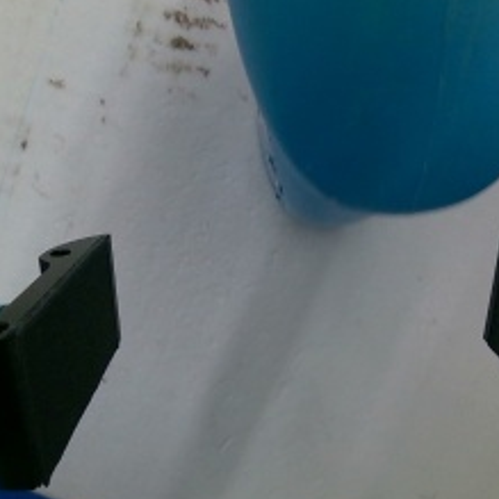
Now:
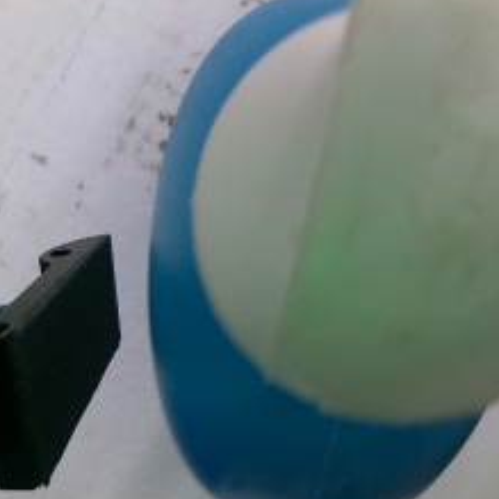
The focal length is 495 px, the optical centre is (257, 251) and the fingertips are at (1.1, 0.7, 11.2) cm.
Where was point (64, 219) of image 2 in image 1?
[94, 138]
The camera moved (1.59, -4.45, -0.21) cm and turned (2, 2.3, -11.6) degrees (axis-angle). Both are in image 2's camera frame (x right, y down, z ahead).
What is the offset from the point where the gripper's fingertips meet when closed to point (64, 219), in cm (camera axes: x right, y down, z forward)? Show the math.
Match in image 1: (94, 138)
Lens distortion: small
Corrected for the turn = (94, 138) rotated by (-2, -2.3, 11.6) degrees = (98, 122)
Parallax in y = 122 - 219 = -97 px
Pixels from centre = 122 - 251 = -129 px
Depth = (focal length * move down - pixels from centre * move ahead) / parallax = (495 * (-4.45) - (-129) * (-0.21)) / (-97) = (-2202.75 - 27.09) / (-97) = -2229.84 / (-97) = 23.0 cm
Right of the camera = (x - centre x) * depth / focal length = (64 - 257) * 23.0 / 495 = -9.0 cm
Down from the camera = (y - centre y) * depth / focal length = (219 - 251) * 23.0 / 495 = -1.5 cm
Offset = (right, down, depth) - fingertips = (-9.0, -1.5, 23.0) - (1.1, 0.7, 11.2) = (-10.1, -2.2, 11.8) cm
Between the fingers? no
